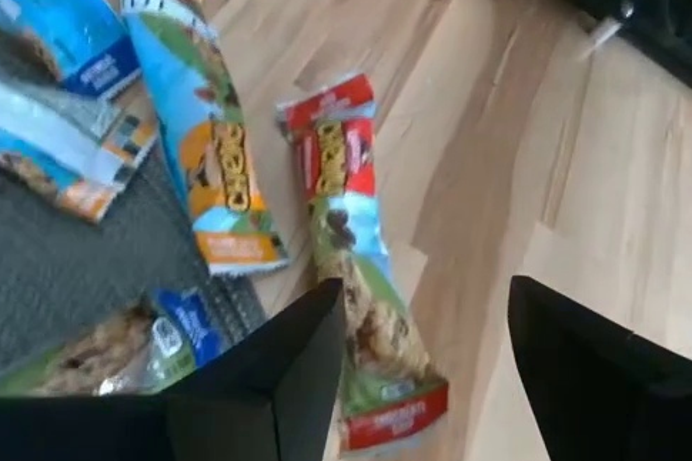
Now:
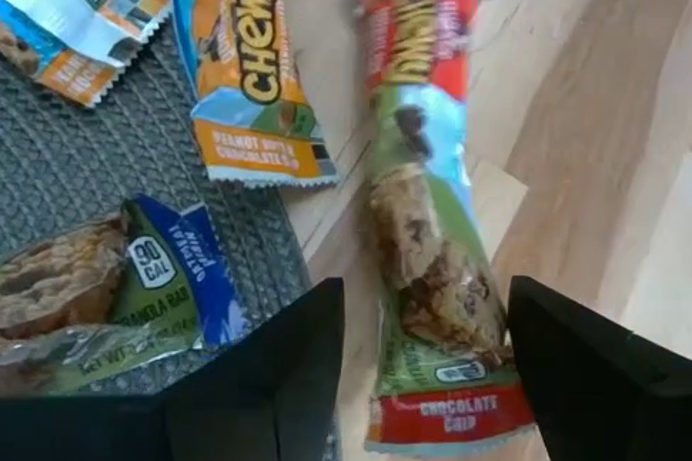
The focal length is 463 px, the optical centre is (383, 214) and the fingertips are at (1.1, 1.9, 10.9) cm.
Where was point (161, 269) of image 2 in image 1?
[174, 341]
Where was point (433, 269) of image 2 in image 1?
[367, 320]
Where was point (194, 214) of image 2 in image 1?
[192, 297]
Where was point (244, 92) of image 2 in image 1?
[228, 207]
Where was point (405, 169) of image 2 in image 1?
[339, 254]
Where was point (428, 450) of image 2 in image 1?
[382, 448]
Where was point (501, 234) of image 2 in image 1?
[412, 291]
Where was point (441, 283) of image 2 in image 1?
[373, 329]
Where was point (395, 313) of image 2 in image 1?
[347, 355]
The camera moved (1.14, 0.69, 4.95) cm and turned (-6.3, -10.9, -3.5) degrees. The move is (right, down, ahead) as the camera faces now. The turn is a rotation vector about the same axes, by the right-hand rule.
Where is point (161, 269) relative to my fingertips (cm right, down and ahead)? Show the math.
Match in image 1: (174, 341)
Lens distortion: small
Corrected for the turn = (174, 341) rotated by (6.3, 10.9, 3.5) degrees = (271, 272)
Shift in x = 271 - 161 = 110 px
Pixels from centre = 271 - 383 = -112 px
Depth = (focal length * move right - pixels from centre * move ahead) / shift = (463 * 1.14 - (-112) * 4.95) / 110 = (527.82 - (-554.4)) / 110 = 1082.22 / 110 = 9.8 cm
Right of the camera = (x - centre x) * depth / focal length = (161 - 383) * 9.8 / 463 = -4.7 cm
Down from the camera = (y - centre y) * depth / focal length = (269 - 214) * 9.8 / 463 = 1.2 cm
From the fingertips = (right, down, depth) - fingertips = (-4.7, 1.2, 9.8) - (1.1, 1.9, 10.9) = (-5.8, -0.7, -1.1) cm
Between the fingers? no
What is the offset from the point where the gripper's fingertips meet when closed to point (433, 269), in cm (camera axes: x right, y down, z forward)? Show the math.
Match in image 1: (367, 320)
Lens distortion: small
Corrected for the turn = (367, 320) rotated by (6.3, 10.9, 3.5) degrees = (450, 270)
Shift in x = 450 - 433 = 17 px
Pixels from centre = 450 - 383 = 67 px
Depth = (focal length * move right - pixels from centre * move ahead) / shift = (463 * 1.14 - 67 * 4.95) / 17 = (527.82 - 331.65) / 17 = 196.17 / 17 = 11.5 cm
Right of the camera = (x - centre x) * depth / focal length = (433 - 383) * 11.5 / 463 = 1.2 cm
Down from the camera = (y - centre y) * depth / focal length = (269 - 214) * 11.5 / 463 = 1.4 cm
From the fingertips = (right, down, depth) - fingertips = (1.2, 1.4, 11.5) - (1.1, 1.9, 10.9) = (0.1, -0.5, 0.6) cm
Between the fingers? maybe
